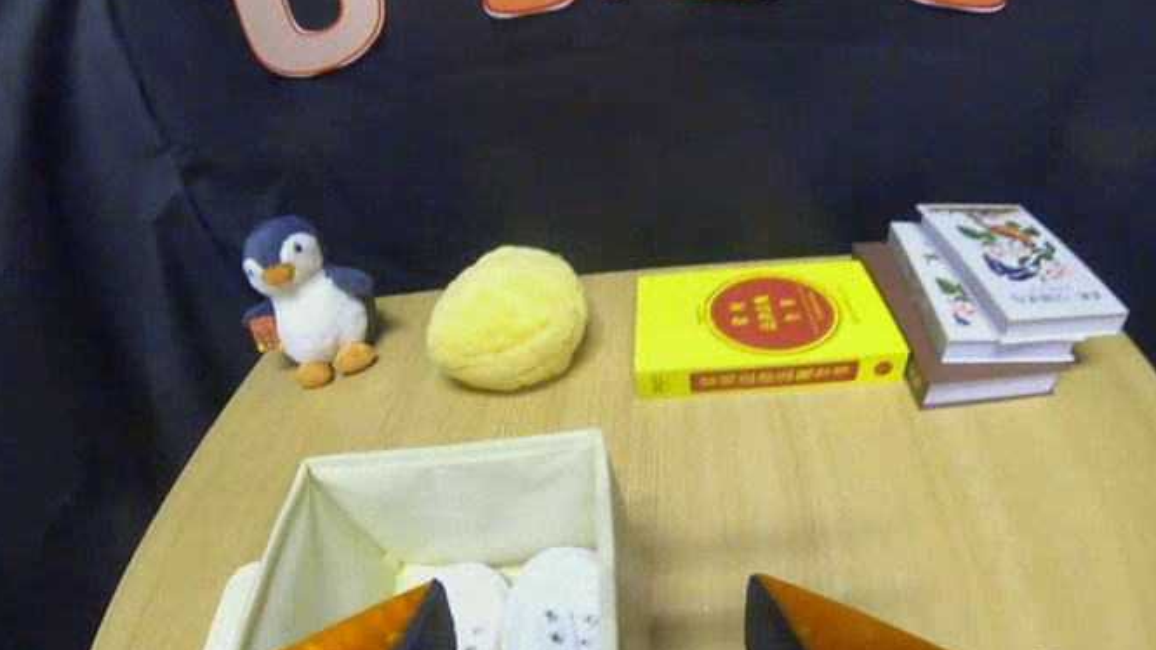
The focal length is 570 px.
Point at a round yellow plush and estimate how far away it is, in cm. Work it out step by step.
Pixel: (508, 317)
Endpoints: (436, 301), (585, 338)
Span in pixels = √((585 - 436)² + (338 - 301)²) = 154 px
Real span ≈ 15.5 cm
Distance from the camera = focal length · real span / span in pixels = 570 · 15.5 / 154 = 57.4 cm
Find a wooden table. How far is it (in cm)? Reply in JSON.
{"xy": [939, 529], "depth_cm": 36.3}
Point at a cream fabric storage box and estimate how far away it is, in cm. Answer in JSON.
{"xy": [435, 496], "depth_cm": 32.6}
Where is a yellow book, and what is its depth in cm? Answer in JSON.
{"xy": [765, 325], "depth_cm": 54.8}
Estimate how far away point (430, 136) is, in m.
0.75
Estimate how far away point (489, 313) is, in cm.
53.1
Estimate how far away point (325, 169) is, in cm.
81.3
